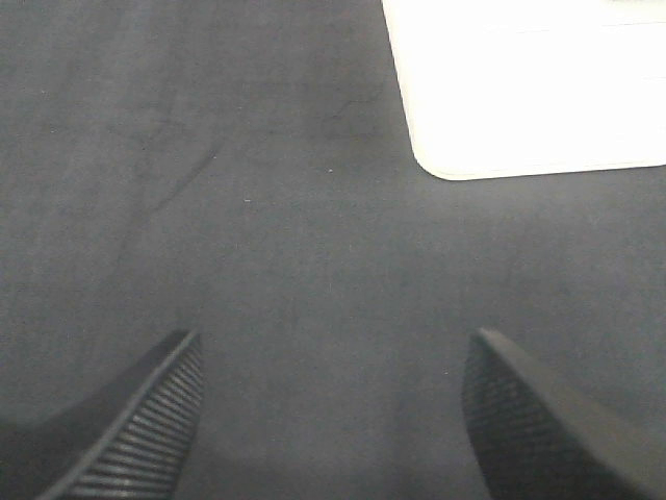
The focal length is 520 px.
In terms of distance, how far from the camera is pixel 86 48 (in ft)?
1.632

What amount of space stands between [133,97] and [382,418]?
34.2 centimetres

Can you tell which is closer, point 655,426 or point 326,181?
point 655,426

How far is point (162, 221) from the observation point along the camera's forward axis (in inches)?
15.33

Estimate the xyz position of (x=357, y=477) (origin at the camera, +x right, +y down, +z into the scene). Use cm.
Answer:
(1.4, 13.7, 29.3)

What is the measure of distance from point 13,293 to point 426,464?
292mm

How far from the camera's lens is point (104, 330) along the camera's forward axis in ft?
1.124

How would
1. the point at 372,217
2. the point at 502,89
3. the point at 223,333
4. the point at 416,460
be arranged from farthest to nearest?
the point at 502,89 → the point at 372,217 → the point at 223,333 → the point at 416,460

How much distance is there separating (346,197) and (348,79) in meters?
0.132

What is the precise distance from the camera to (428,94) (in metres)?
0.452

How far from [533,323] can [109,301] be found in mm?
281

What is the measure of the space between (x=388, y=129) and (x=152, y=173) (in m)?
0.195

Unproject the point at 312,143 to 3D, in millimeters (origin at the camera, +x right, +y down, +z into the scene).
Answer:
(-17, -73, 429)

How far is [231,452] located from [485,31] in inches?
16.65

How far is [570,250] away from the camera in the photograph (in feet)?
1.212

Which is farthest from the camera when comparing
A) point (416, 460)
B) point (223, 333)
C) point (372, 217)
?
point (372, 217)

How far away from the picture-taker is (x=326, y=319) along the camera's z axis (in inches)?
13.55

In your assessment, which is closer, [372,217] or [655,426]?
[655,426]

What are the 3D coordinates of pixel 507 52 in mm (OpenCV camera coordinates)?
(159, -164, 480)

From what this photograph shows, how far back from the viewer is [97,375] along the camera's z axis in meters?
0.326

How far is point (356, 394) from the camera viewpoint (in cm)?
31.8

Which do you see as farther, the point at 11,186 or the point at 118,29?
the point at 118,29

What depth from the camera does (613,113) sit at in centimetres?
43.7
